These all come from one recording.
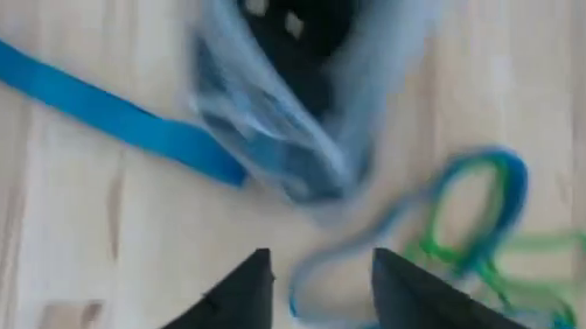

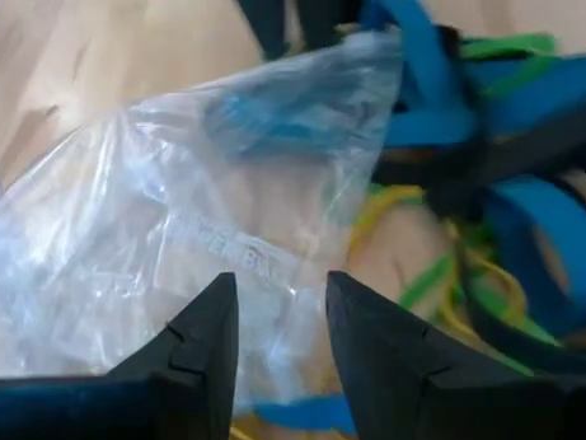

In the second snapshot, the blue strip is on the right.
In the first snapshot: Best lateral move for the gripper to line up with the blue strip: left.
